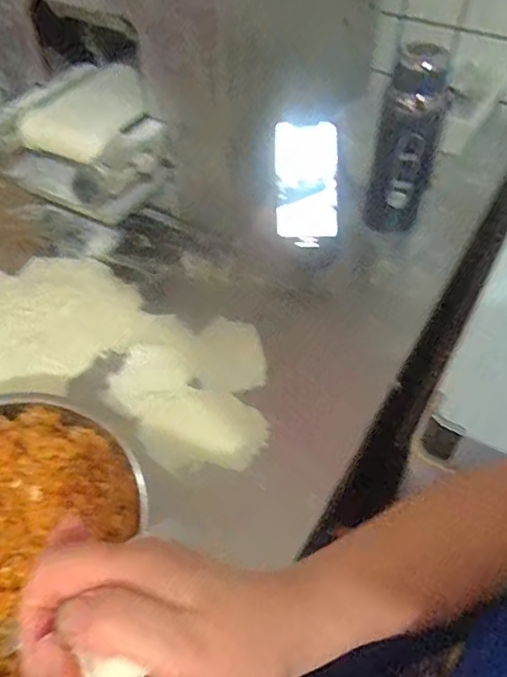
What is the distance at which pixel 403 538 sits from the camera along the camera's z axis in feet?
1.029

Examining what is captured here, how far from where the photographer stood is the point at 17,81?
2.501ft

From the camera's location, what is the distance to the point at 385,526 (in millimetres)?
320

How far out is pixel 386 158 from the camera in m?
0.692

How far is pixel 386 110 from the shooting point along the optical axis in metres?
0.651

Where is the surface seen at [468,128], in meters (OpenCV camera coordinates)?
(0.320, -0.313, 0.833)

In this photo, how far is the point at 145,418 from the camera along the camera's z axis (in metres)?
0.556

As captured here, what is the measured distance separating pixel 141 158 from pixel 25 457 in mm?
373

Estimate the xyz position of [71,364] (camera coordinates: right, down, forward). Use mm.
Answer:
(-196, 28, 608)

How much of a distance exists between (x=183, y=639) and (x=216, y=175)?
560 millimetres

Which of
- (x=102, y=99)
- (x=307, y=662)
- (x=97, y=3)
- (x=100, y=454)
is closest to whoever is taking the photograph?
(x=307, y=662)

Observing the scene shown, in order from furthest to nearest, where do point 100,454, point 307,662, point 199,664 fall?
1. point 100,454
2. point 307,662
3. point 199,664

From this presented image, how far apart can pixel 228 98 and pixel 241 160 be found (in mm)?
71

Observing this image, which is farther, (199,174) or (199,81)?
(199,174)

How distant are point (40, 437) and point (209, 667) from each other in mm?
251

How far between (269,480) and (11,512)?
21.7 cm

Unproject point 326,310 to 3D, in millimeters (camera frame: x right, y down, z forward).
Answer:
(87, -34, 676)

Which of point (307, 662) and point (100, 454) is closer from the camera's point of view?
point (307, 662)

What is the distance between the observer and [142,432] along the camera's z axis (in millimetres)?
549

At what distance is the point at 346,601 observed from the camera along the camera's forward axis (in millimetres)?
267

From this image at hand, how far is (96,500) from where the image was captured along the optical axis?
1.357 ft

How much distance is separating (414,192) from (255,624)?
57.8 cm
